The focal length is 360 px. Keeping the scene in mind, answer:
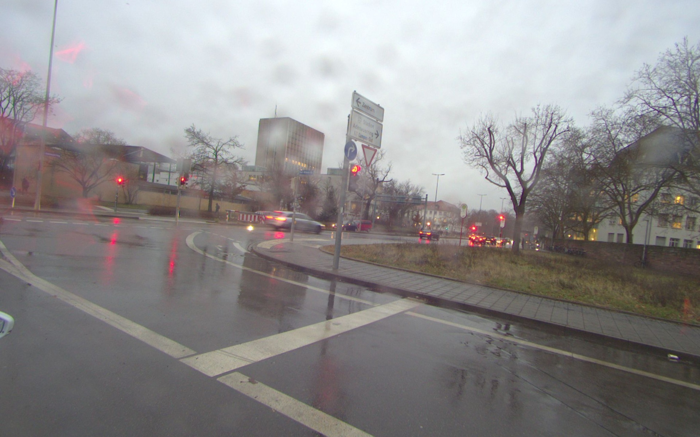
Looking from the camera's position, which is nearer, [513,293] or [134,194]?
[513,293]

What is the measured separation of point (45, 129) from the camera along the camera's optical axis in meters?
10.5

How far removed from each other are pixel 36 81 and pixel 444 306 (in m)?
15.2

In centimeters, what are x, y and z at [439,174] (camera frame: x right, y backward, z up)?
(1769, -7282, 1043)

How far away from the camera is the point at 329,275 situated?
10.2 metres

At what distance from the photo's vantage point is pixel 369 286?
9438 mm

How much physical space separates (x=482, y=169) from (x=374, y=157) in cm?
1640

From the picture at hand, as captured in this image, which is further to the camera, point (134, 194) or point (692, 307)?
point (134, 194)

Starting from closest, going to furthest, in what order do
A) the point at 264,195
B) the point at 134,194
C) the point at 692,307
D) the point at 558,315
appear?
the point at 558,315 < the point at 692,307 < the point at 134,194 < the point at 264,195

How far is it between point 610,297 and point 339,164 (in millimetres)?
8769

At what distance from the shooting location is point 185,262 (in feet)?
31.0

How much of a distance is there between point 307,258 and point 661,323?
9.92 m

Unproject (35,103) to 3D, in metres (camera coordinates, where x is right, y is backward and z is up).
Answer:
(-9.00, -10.26, 3.44)

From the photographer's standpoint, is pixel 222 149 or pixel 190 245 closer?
pixel 190 245

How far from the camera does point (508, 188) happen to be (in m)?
25.7

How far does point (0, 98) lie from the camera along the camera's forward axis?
12.0 m

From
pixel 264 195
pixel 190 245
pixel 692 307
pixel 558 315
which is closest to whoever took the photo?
pixel 558 315

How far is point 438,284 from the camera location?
10.3 m

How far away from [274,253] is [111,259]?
5621mm

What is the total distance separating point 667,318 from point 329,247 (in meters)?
11.7

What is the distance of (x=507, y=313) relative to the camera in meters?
7.78

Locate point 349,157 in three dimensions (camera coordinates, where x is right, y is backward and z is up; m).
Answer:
(-0.06, -11.04, 2.10)

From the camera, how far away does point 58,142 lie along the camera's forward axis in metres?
10.7
